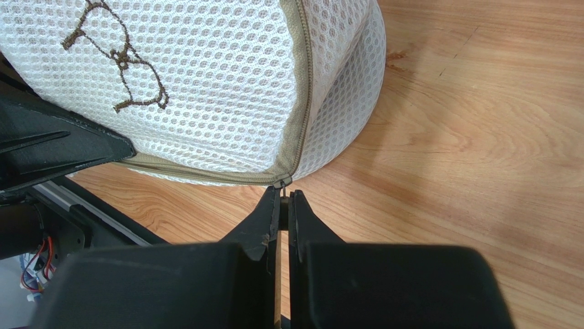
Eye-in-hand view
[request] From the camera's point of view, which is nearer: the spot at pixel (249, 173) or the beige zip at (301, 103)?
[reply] beige zip at (301, 103)
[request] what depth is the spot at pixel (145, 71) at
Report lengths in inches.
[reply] 5.4
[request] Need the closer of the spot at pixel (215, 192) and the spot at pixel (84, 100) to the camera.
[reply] spot at pixel (84, 100)
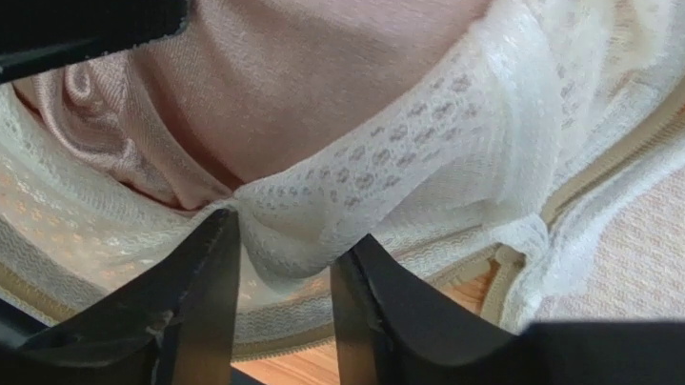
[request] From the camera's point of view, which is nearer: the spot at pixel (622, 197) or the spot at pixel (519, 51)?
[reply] spot at pixel (519, 51)
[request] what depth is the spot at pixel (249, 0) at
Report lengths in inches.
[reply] 3.7
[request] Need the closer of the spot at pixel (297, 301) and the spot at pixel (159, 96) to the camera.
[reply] spot at pixel (159, 96)
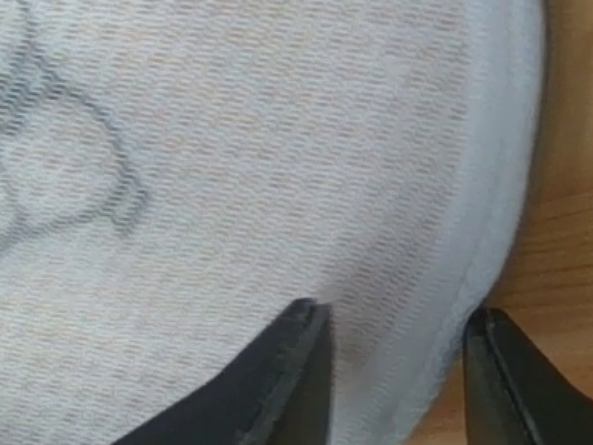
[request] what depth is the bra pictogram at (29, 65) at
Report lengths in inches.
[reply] 6.2
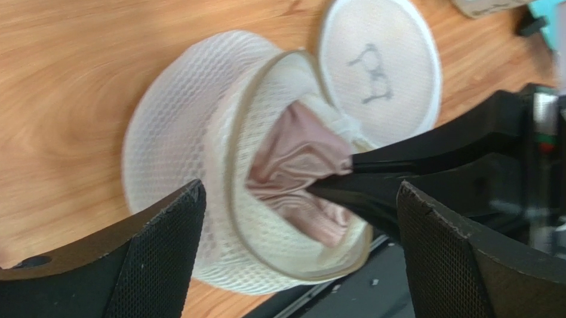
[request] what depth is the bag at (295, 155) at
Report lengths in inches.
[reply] 8.2
